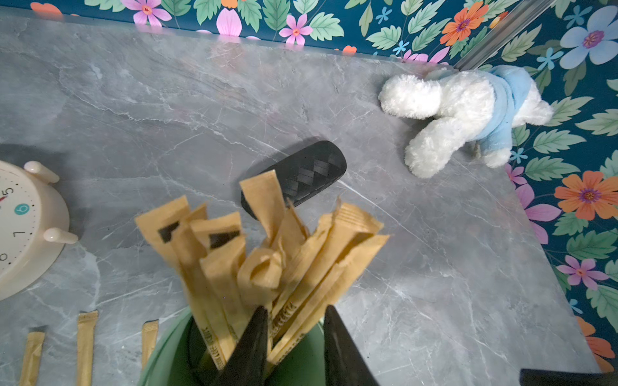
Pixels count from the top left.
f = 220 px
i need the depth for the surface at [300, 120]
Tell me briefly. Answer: The surface at [300, 120] has a depth from the camera of 35.9 centimetres.
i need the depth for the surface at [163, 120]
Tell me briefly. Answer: The surface at [163, 120] has a depth from the camera of 29.4 centimetres.
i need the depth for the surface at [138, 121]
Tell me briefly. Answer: The surface at [138, 121] has a depth from the camera of 28.4 centimetres.
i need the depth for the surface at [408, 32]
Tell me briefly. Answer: The surface at [408, 32] has a depth from the camera of 46.6 centimetres.
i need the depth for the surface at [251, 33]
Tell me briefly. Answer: The surface at [251, 33] has a depth from the camera of 39.7 centimetres.
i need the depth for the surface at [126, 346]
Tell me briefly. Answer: The surface at [126, 346] has a depth from the camera of 21.2 centimetres.
